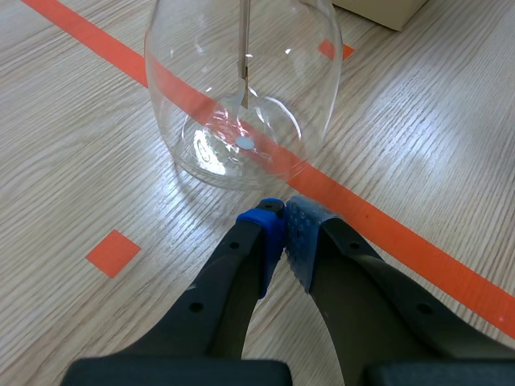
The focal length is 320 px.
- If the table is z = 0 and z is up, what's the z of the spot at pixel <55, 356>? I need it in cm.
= 0
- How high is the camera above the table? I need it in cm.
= 16
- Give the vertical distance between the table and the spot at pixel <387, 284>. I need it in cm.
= 9
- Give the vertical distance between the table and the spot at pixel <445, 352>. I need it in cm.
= 10
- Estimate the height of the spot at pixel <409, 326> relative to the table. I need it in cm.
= 9
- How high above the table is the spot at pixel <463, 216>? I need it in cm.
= 0
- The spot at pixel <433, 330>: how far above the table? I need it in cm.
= 10
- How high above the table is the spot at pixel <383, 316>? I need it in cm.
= 8
